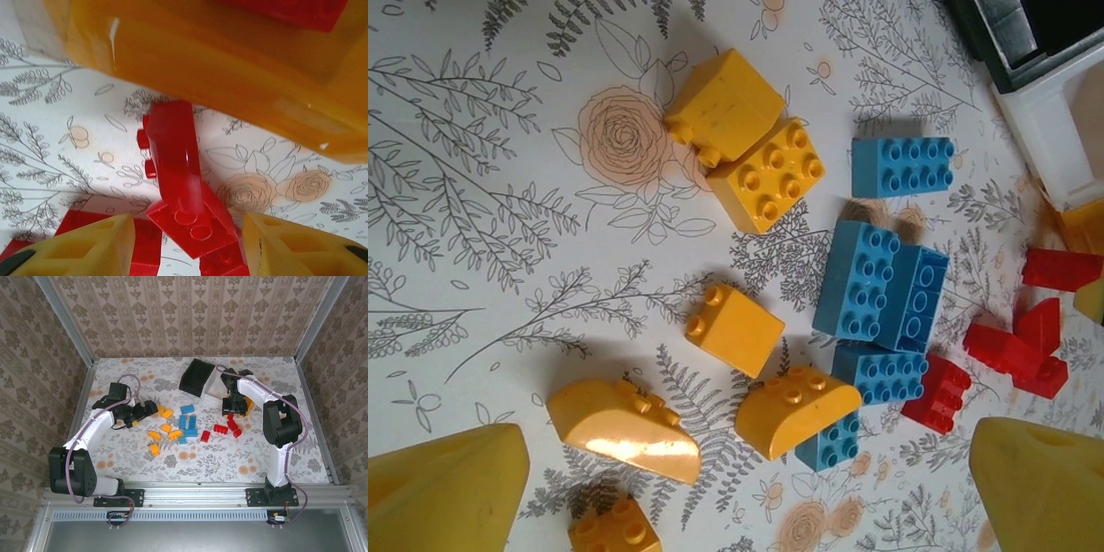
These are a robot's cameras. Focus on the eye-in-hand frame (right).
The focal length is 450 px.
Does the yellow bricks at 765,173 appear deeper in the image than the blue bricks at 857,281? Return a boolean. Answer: false
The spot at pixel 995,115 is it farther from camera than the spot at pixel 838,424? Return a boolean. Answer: true
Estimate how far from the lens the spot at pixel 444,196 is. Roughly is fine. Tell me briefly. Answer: About 0.15 m from the camera.
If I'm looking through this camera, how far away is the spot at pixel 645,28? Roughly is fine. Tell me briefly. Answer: The camera is 0.18 m from the spot at pixel 645,28.
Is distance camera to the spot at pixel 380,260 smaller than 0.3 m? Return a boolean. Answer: true
